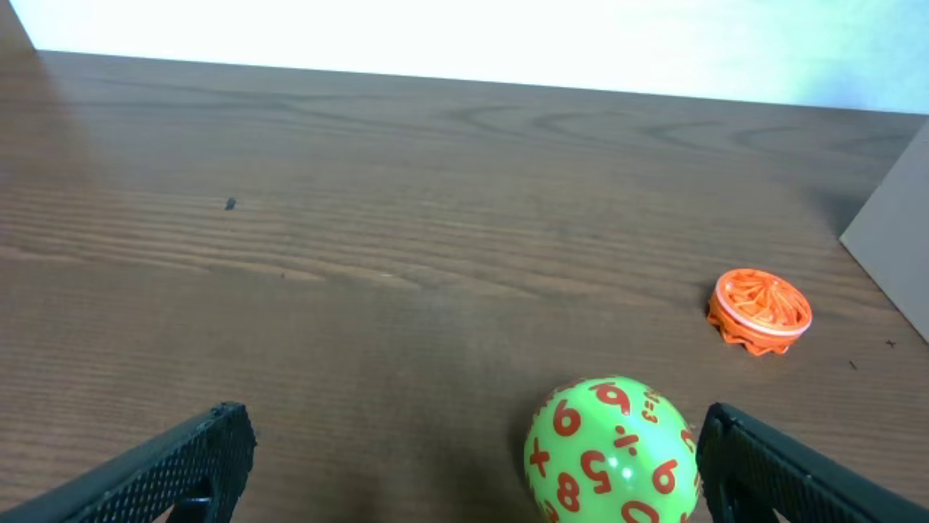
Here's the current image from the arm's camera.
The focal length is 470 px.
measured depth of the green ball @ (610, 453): 6.2 inches
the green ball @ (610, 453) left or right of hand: right
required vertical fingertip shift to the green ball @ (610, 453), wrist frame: down: 2.1 inches
